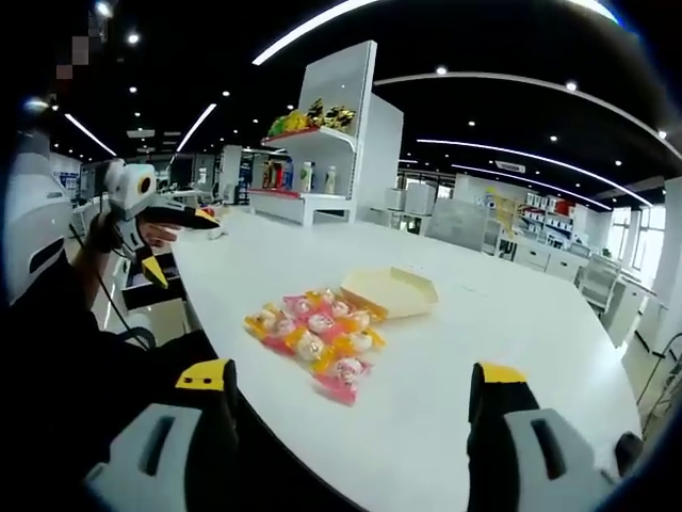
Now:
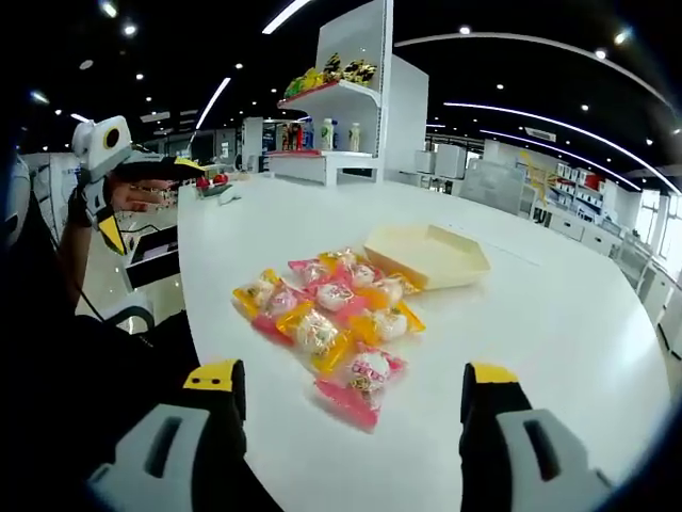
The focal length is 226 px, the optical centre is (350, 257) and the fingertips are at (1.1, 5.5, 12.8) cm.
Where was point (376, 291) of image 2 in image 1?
[350, 320]
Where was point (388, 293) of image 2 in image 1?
[359, 321]
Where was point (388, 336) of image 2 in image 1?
[359, 349]
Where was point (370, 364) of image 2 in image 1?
[348, 364]
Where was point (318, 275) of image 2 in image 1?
[307, 308]
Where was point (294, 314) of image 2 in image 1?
[294, 334]
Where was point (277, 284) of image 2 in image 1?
[279, 314]
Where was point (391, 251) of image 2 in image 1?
[361, 290]
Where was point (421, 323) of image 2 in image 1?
[382, 341]
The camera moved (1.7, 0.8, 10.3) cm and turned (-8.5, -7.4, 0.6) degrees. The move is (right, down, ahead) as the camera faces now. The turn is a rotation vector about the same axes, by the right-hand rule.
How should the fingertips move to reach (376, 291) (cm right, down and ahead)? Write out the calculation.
Match in image 1: (350, 320)
Lens distortion: small
Corrected for the turn = (350, 320) rotated by (8.5, 7.4, -0.6) degrees = (379, 285)
Parallax in y = 285 - 291 = -6 px, too small to triangulate
Depth: about 25.0 cm
Right of the camera = (x - centre x) * depth / focal length = (376 - 350) * 25.0 / 226 = 2.9 cm
Down from the camera = (y - centre y) * depth / focal length = (291 - 257) * 25.0 / 226 = 3.8 cm
Offset = (right, down, depth) - fingertips = (2.9, 3.8, 25.0) - (1.1, 5.5, 12.8) = (1.8, -1.7, 12.2) cm
Between the fingers? no
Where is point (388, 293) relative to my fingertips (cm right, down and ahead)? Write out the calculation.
Match in image 1: (359, 321)
Lens distortion: small
Corrected for the turn = (359, 321) rotated by (8.5, 7.4, -0.6) degrees = (388, 286)
Parallax in y = 286 - 293 = -7 px, too small to triangulate
Depth: about 24.8 cm
Right of the camera = (x - centre x) * depth / focal length = (388 - 350) * 24.8 / 226 = 4.2 cm
Down from the camera = (y - centre y) * depth / focal length = (293 - 257) * 24.8 / 226 = 4.0 cm
Offset = (right, down, depth) - fingertips = (4.2, 4.0, 24.8) - (1.1, 5.5, 12.8) = (3.1, -1.5, 12.0) cm
Between the fingers? no
